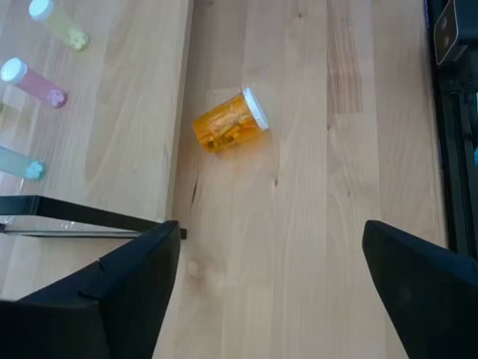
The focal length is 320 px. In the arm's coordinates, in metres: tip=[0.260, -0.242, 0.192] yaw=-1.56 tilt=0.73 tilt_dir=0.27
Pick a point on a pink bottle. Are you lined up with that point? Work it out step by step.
Pink bottle: at (19, 75)
Spot straight below the gripper: (302, 277)
Gap right in the image: about -0.263 m
Gap up in the image: about 0.195 m
Image right, in the arm's axes = (cos(yaw), sin(yaw)) = (cos(-1.56), sin(-1.56)) = (0.011, -1.000)
Image up, in the arm's axes = (-sin(yaw), cos(yaw)) = (1.000, 0.011)
Move = gap right * image right + gap up * image up = -0.263 * (0.011, -1.000) + 0.195 * (1.000, 0.011) = (0.192, 0.265) m
Goal = tip + move = (0.260, -0.242) + (0.192, 0.265) = (0.452, 0.023) m
Length of the move = sqrt(0.192^2 + 0.265^2) = 0.327 m
Lined up (within 0.02 m)? 0.327 >= 0.02, so no
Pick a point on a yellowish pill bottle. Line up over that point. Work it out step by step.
Yellowish pill bottle: at (233, 123)
Spot straight below the gripper: (302, 277)
Gap right in the image: about -0.053 m
Gap up in the image: about 0.143 m
Image right, in the arm's axes = (cos(yaw), sin(yaw)) = (cos(-1.56), sin(-1.56)) = (0.011, -1.000)
Image up, in the arm's axes = (-sin(yaw), cos(yaw)) = (1.000, 0.011)
Move = gap right * image right + gap up * image up = -0.053 * (0.011, -1.000) + 0.143 * (1.000, 0.011) = (0.142, 0.055) m
Goal = tip + move = (0.260, -0.242) + (0.142, 0.055) = (0.402, -0.187) m
Length of the move = sqrt(0.142^2 + 0.055^2) = 0.152 m
Lined up before the move (within 0.02 m)? 0.152 >= 0.02, so no
